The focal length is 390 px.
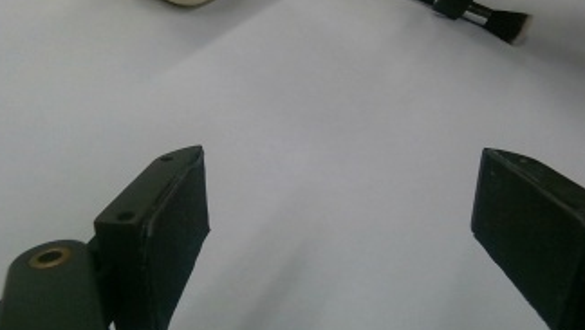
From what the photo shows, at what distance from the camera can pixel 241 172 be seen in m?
0.194

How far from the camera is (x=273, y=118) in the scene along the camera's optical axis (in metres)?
0.219

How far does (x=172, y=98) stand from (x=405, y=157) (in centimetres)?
13.3

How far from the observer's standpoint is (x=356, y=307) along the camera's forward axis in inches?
6.33

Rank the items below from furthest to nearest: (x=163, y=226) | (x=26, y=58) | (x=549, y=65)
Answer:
(x=549, y=65) > (x=26, y=58) > (x=163, y=226)

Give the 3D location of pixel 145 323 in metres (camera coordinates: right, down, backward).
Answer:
(-0.028, 0.030, -0.074)

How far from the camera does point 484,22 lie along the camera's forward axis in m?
0.308

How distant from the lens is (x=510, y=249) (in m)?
0.088

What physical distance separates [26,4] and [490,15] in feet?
1.081

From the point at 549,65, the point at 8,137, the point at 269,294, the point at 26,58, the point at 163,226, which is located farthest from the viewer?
the point at 549,65

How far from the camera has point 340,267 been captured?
0.559 ft

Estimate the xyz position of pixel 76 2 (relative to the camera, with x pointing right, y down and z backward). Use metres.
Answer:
(-0.141, -0.106, -0.256)

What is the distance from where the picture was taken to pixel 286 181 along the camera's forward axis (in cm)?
19.4

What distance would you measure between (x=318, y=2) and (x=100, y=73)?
16.8cm

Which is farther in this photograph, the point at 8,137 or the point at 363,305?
the point at 8,137

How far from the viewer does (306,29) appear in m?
0.276

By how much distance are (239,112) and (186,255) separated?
0.137 meters

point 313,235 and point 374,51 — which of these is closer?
point 313,235

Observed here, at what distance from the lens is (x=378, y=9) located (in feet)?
1.009

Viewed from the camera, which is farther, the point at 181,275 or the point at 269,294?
the point at 269,294

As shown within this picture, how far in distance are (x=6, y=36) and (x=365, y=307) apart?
0.807ft

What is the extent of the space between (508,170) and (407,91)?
17.3cm

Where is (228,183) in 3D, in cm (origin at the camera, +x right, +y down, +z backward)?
(-3.1, 0.9, -18.9)
